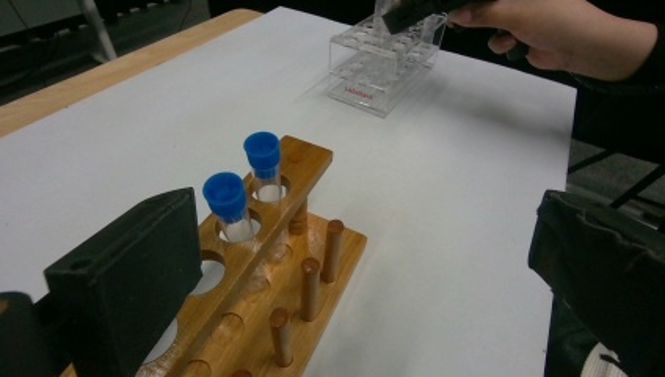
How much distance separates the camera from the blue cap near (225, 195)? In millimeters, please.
around 136 mm
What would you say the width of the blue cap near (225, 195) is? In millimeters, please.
around 14 mm
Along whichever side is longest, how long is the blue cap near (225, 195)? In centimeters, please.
around 2 cm
